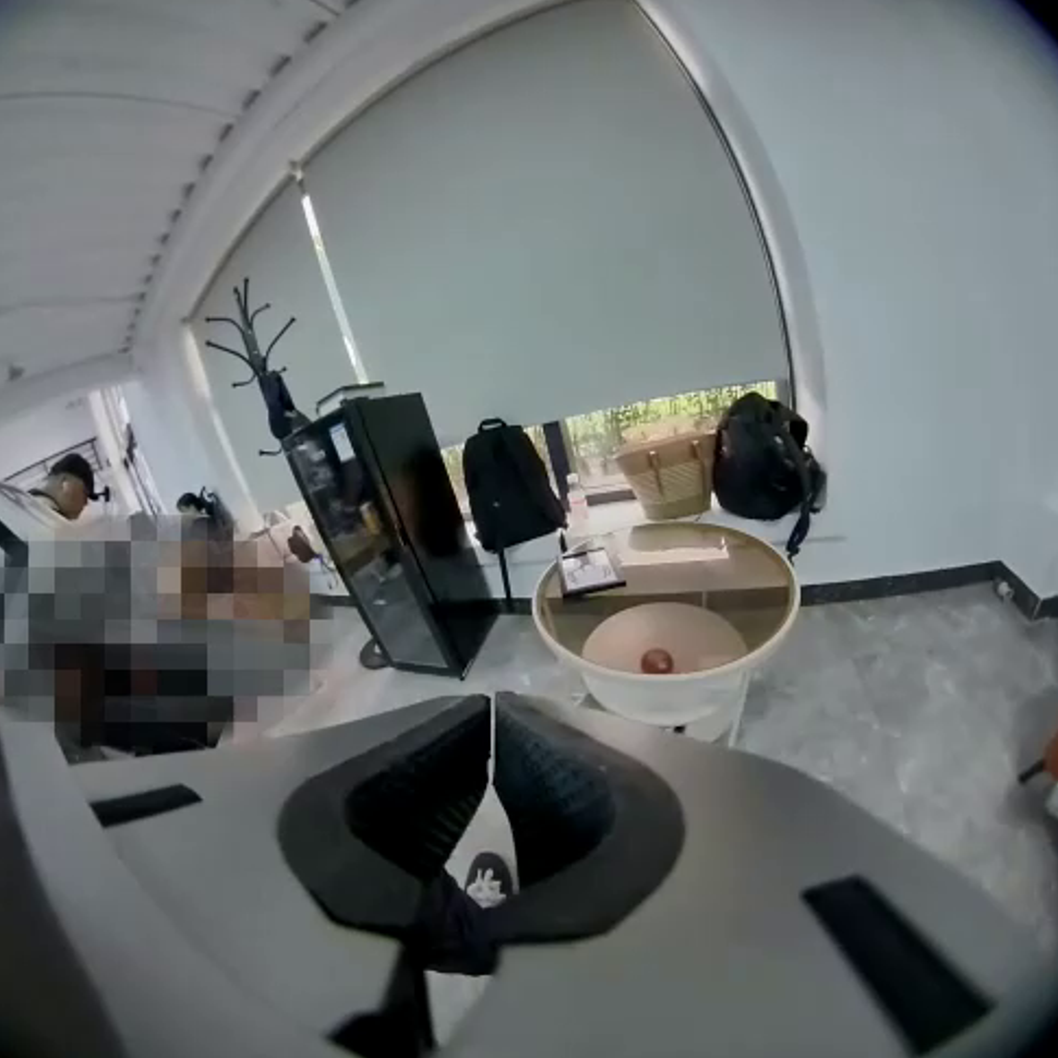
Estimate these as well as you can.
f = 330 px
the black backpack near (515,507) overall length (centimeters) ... 53
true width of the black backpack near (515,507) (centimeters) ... 34
